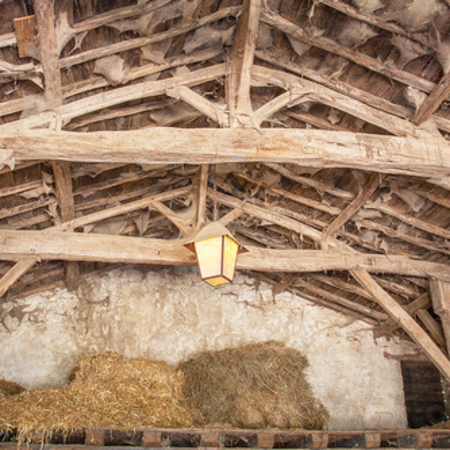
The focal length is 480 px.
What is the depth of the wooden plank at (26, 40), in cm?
366.3
